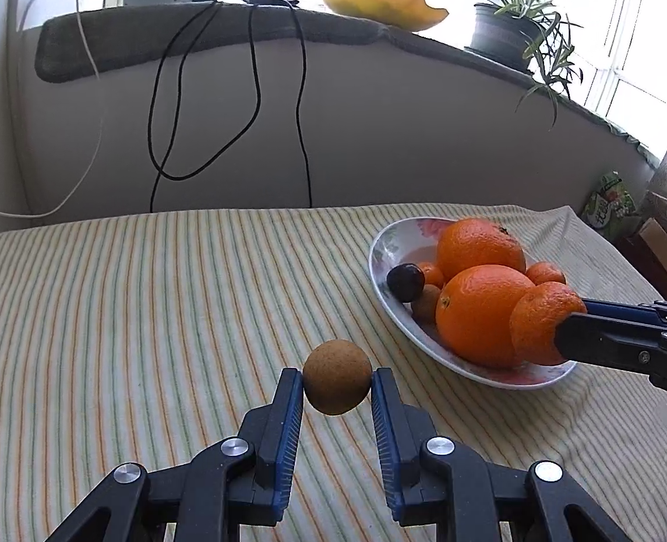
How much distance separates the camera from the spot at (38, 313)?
The camera is 0.18 metres from the spot at (38, 313).
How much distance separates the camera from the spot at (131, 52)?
The camera is 0.29 metres from the spot at (131, 52).
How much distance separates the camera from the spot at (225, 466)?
The camera is 0.07 metres from the spot at (225, 466).
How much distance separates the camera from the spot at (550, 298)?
The camera is 0.13 metres from the spot at (550, 298).
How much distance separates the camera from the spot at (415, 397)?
The camera is 0.20 metres from the spot at (415, 397).
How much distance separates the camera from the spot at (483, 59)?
The camera is 0.45 metres from the spot at (483, 59).
